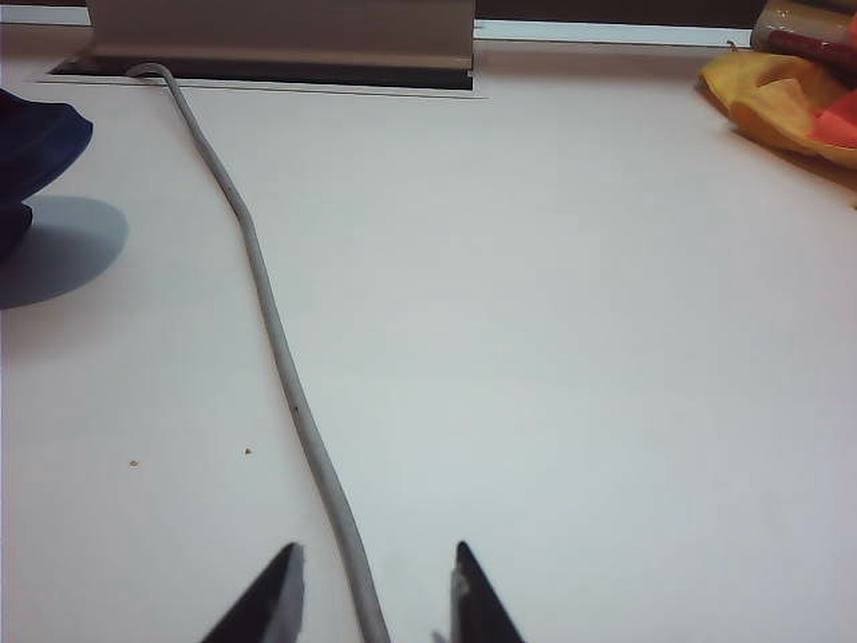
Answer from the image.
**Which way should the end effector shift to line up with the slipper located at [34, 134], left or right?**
left

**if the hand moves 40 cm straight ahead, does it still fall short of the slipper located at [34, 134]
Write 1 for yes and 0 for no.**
0

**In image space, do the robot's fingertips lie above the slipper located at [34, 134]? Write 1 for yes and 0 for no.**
0

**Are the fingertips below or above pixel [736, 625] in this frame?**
above

